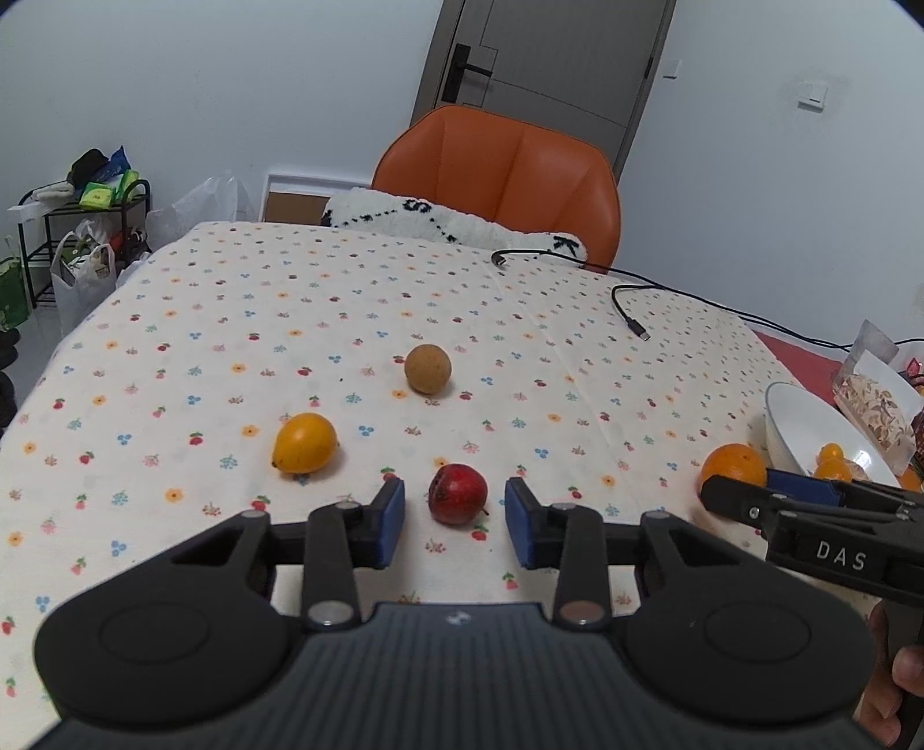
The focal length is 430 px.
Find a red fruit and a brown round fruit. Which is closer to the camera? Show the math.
Red fruit: pixel (457, 495), depth: about 16.0 cm
Brown round fruit: pixel (428, 368), depth: about 22.3 cm
Compare the depths: 16.0 < 22.3
Answer: red fruit
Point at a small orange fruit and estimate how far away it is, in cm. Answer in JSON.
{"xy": [739, 462], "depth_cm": 19.7}
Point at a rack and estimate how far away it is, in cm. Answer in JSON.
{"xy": [133, 248], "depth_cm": 120.1}
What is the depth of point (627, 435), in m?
0.248
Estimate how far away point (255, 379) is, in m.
0.206
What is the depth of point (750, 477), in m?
0.191
